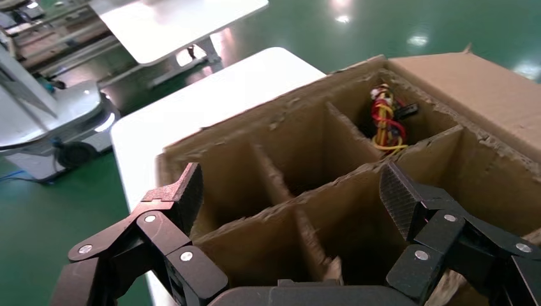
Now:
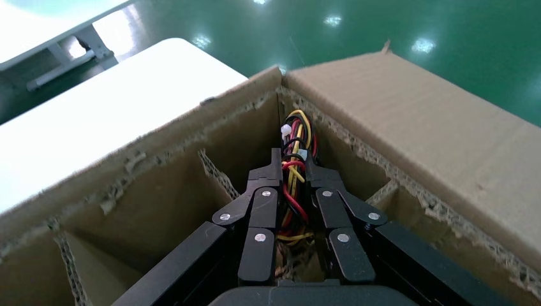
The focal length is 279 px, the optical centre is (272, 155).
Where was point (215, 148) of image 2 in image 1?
[335, 103]
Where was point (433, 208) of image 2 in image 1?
[485, 139]
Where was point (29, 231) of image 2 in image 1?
[236, 130]
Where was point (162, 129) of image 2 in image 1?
[309, 85]
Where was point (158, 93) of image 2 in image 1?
[262, 88]
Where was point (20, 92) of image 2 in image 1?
[142, 89]
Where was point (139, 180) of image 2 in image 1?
[291, 114]
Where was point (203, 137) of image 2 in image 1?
[330, 94]
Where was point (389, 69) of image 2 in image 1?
[467, 62]
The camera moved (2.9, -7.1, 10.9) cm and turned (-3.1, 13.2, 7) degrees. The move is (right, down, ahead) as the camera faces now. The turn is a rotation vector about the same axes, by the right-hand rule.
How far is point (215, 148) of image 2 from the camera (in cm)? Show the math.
Same point in image 1: (335, 103)
Lens distortion: small
Without the rotation = (335, 103) rotated by (3.1, -13.2, -7) degrees = (263, 85)
Shift in y = 85 - 148 = -63 px
Pixels from centre = 85 - 155 = -70 px
Depth = (focal length * move down - pixels from centre * move ahead) / shift = (279 * (-7.1) - (-70) * 10.9) / (-63) = (-1980.9 - (-763)) / (-63) = -1217.9 / (-63) = 19.3 cm
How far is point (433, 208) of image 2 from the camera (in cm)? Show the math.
Same point in image 1: (485, 139)
Lens distortion: small
Without the rotation = (485, 139) rotated by (3.1, -13.2, -7) degrees = (394, 108)
Shift in y = 108 - 208 = -100 px
Pixels from centre = 108 - 155 = -47 px
Depth = (focal length * move down - pixels from centre * move ahead) / shift = (279 * (-7.1) - (-47) * 10.9) / (-100) = (-1980.9 - (-512.3)) / (-100) = -1468.6 / (-100) = 14.7 cm
